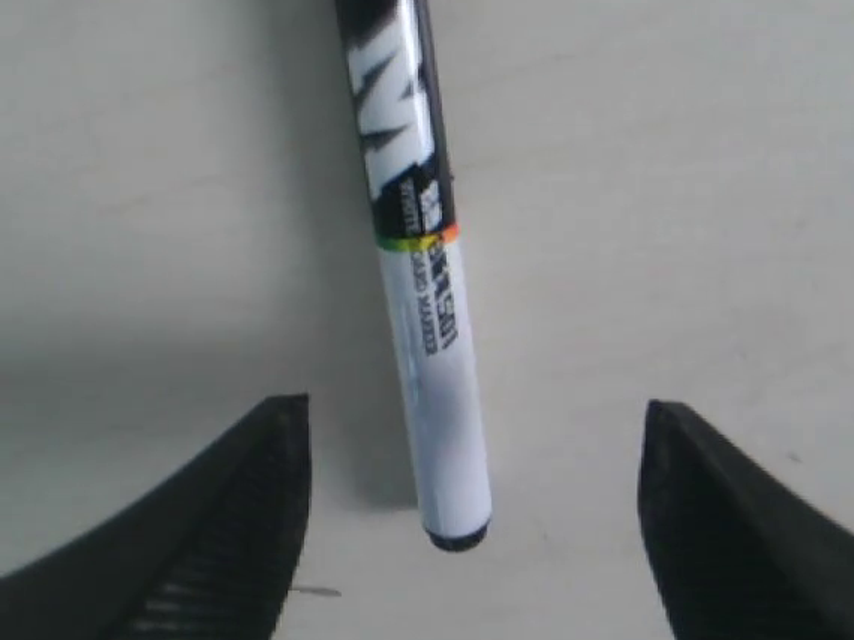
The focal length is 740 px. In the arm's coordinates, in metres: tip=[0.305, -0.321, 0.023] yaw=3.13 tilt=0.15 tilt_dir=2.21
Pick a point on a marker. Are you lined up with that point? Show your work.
Marker: at (430, 352)
Going straight down, the gripper lands at: (475, 374)
Offset right in the image ≈ -0.008 m
Offset up in the image ≈ 0.007 m
Image right, in the arm's axes = (cos(yaw), sin(yaw)) = (cos(3.13), sin(3.13)) = (-1.000, 0.012)
Image up, in the arm's axes = (-sin(yaw), cos(yaw)) = (-0.012, -1.000)
Move = offset right * image right + offset up * image up = -0.008 * (-1.000, 0.012) + 0.007 * (-0.012, -1.000) = (0.008, -0.007) m
Goal = tip + move = (0.305, -0.321) + (0.008, -0.007) = (0.313, -0.328) m
Distance to move = sqrt(0.008^2 + (-0.007)^2) = 0.011 m
Lined up (within 0.02 m)? 0.011 < 0.02, so yes
